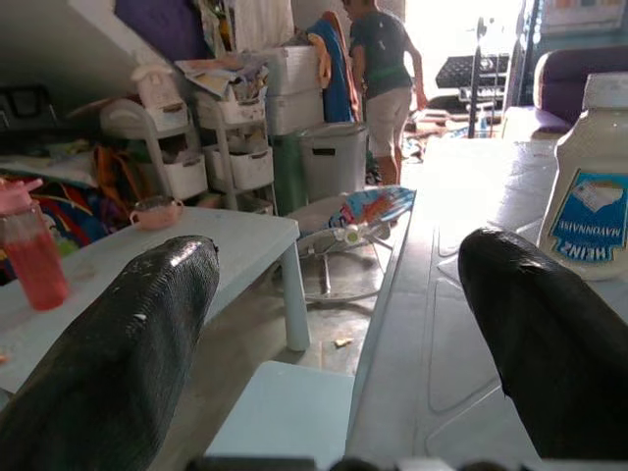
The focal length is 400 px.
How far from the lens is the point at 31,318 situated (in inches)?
31.63

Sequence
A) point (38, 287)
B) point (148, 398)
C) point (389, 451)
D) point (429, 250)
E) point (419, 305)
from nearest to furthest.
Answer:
point (148, 398) < point (389, 451) < point (419, 305) < point (429, 250) < point (38, 287)

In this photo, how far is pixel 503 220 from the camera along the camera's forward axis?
0.418m

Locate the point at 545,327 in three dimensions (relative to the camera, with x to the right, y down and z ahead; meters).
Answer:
(0.039, 0.016, 0.068)

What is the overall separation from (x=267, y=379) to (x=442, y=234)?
1.926 ft

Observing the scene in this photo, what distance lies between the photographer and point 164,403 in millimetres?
73

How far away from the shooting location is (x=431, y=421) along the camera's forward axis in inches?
7.51

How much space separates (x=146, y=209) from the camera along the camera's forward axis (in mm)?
1168

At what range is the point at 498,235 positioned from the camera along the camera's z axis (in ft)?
0.292

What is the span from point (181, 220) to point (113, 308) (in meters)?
1.219

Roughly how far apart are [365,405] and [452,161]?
1.741ft

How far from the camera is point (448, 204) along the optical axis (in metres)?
0.471

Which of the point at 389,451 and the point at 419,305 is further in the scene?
the point at 419,305

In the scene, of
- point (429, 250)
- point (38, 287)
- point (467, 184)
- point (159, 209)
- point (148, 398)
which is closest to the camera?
point (148, 398)

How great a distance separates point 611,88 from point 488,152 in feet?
1.436

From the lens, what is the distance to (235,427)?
0.729 m

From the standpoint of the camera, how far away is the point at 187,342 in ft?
0.275

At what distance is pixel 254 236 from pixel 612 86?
0.899m

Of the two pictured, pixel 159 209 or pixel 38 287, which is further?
pixel 159 209

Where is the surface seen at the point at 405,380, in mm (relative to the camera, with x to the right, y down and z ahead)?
(49, 79, 216)

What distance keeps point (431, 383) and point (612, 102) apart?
216 mm

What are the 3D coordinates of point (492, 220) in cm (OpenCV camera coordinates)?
(18.5, -1.5, 42.0)
